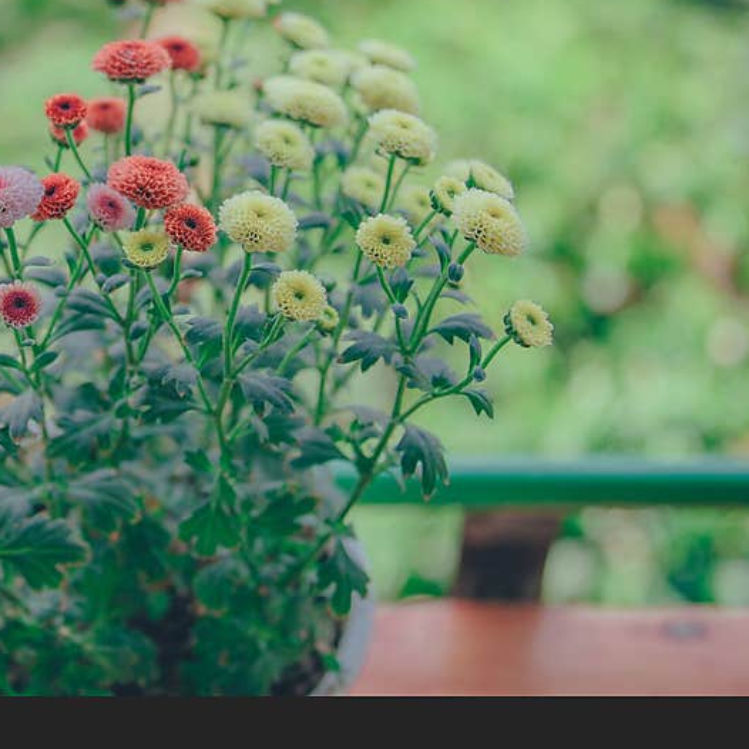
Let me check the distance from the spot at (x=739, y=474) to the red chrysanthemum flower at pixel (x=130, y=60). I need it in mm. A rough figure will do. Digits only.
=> 381
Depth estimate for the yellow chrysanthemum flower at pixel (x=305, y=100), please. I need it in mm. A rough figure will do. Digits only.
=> 592
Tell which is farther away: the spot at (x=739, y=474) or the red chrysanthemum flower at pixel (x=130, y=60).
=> spot at (x=739, y=474)
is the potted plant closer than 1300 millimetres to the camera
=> yes
